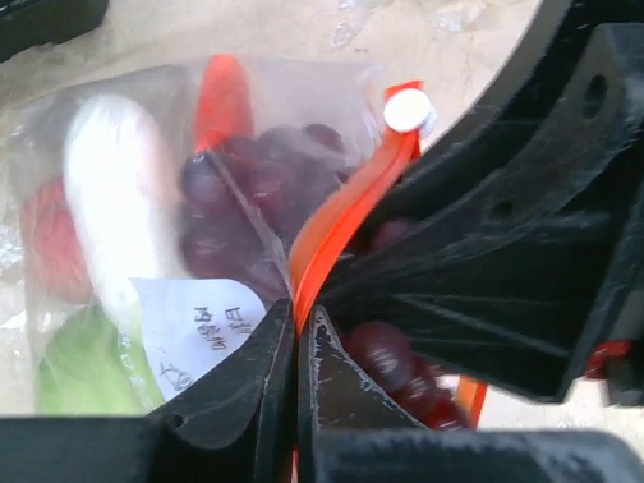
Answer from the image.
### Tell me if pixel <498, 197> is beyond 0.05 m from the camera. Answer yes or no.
yes

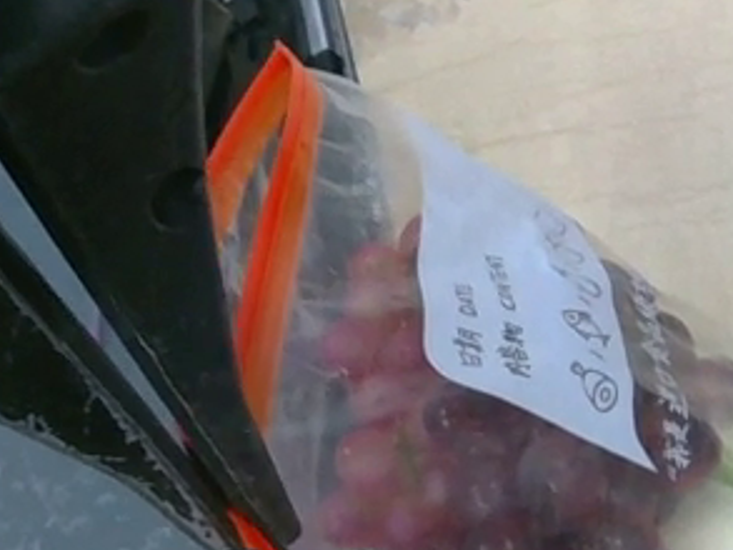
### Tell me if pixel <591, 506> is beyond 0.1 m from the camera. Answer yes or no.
yes

